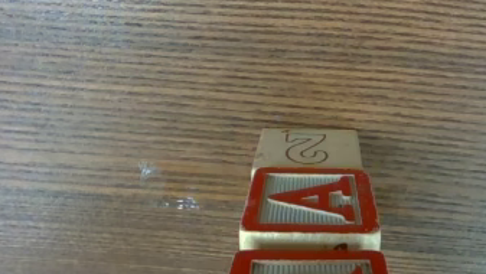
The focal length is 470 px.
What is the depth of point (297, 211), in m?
0.104
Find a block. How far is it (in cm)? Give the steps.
Pixel: (309, 209)
Edge pixels: (246, 208), (375, 209)
Apparent span = √((375 − 246)² + (209 − 208)²) = 129 px
True span ≈ 2.9 cm
Depth = focal length × true span / apparent span = 470 × 2.9 / 129 = 10.6 cm
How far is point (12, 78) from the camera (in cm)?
14.6
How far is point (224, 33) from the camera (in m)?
0.140
